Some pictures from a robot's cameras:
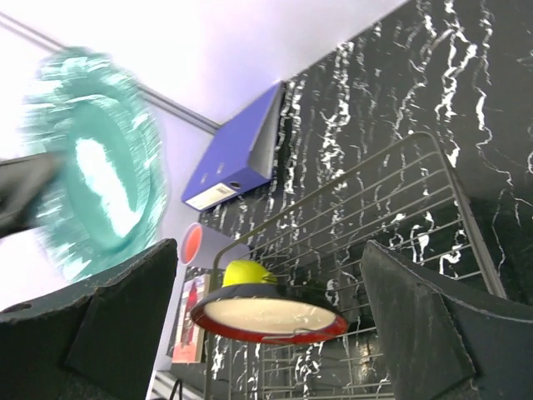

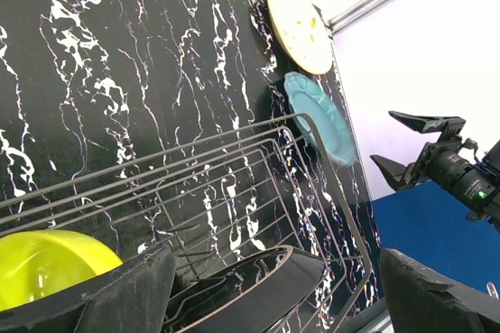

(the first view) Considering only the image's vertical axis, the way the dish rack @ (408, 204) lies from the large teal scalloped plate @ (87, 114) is down.
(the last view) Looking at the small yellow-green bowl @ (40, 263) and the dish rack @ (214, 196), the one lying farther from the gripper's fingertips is the dish rack.
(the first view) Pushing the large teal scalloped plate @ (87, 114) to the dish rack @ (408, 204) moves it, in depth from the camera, farther
